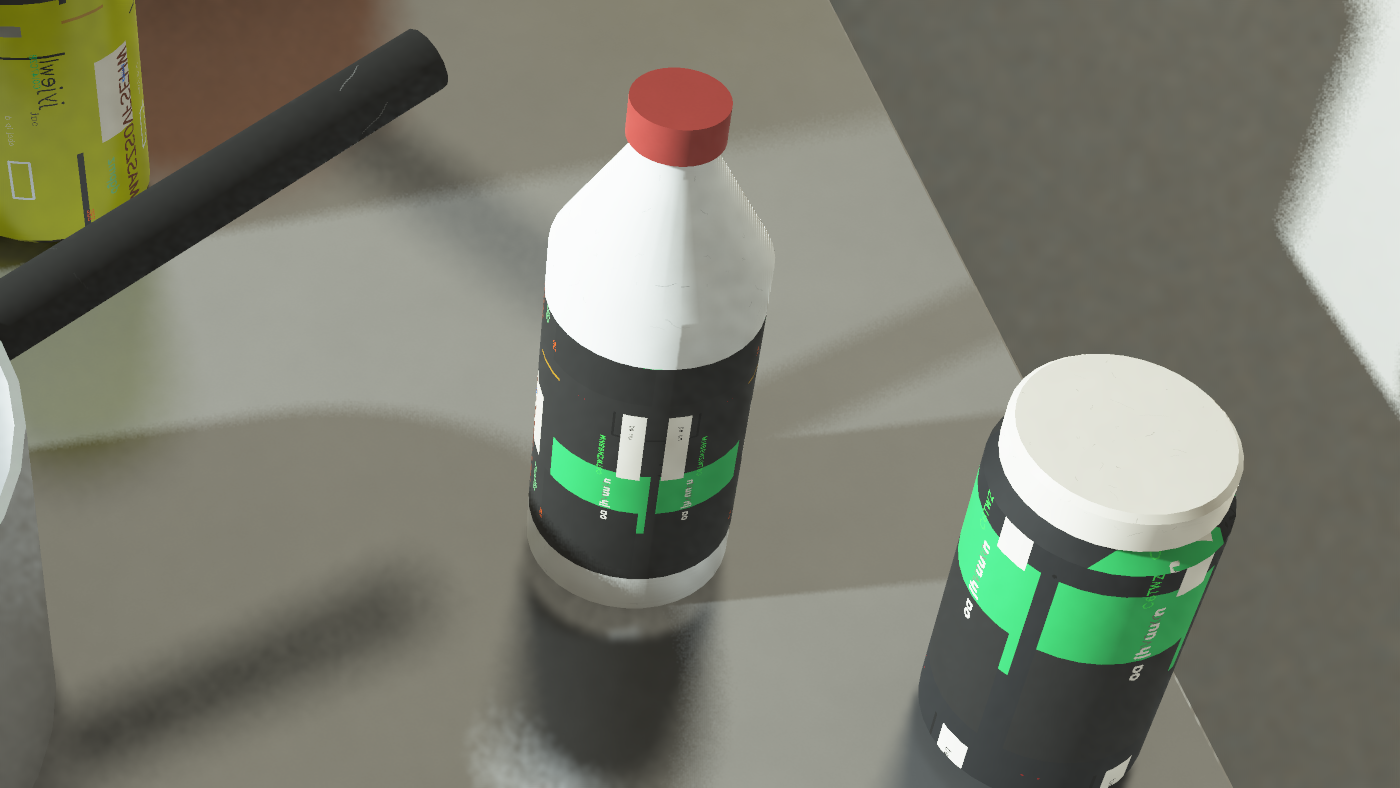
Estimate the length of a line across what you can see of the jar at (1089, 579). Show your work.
Actual size ~ 7.1 cm
Edge pixels: (958, 542), (1197, 610)
Size in pixels = sqrt((1197 - 958)**2 + (610 - 542)**2) = 248 px
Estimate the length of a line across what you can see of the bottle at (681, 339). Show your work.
Actual size ~ 6.7 cm
Edge pixels: (541, 328), (760, 346)
Size in pixels = sqrt((760 - 541)**2 + (346 - 328)**2) = 220 px
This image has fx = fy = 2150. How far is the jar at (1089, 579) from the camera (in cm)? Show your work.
Depth = focal length * actual size / size in pixels = 2150 * 7.1 / 248 = 61.6 cm
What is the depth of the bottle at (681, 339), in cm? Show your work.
Depth = focal length * actual size / size in pixels = 2150 * 6.7 / 220 = 65.5 cm
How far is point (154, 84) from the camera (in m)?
0.89
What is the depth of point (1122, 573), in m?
0.60
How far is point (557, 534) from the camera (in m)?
0.71
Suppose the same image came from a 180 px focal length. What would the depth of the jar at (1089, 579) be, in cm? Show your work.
Depth = focal length * actual size / size in pixels = 180 * 7.1 / 248 = 5.2 cm
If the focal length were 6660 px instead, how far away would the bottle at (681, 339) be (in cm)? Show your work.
Depth = focal length * actual size / size in pixels = 6660 * 6.7 / 220 = 202.8 cm
